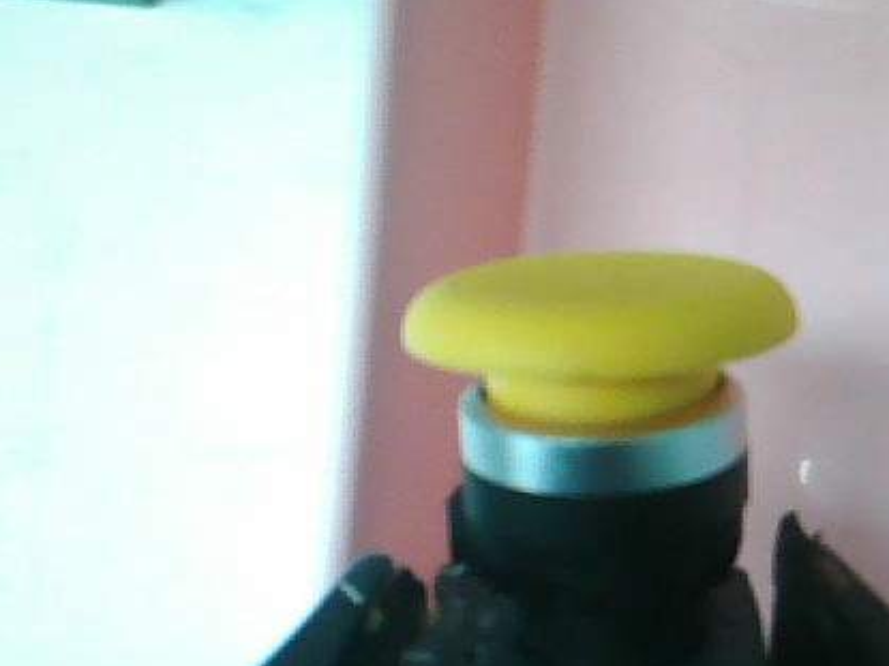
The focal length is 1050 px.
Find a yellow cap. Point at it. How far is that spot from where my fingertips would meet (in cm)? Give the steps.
Where the fingertips would meet: pixel (600, 633), depth ≈ 11.7 cm
Yellow cap: pixel (583, 341), depth ≈ 8.8 cm
Ahead = object depth - fingertip depth = 8.8 - 11.7 = -2.9 cm
Right of the fingertips ≈ -0.2 cm
Down from the fingertips ≈ -3.2 cm
Straight-line distance = sqrt(ahead^2 + right^2 + down^2) = sqrt((-2.9)^2 + (-0.2)^2 + (-3.2)^2) = 4.3 cm
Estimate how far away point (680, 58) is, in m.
0.28
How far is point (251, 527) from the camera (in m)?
0.29
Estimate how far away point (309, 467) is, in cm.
29.2
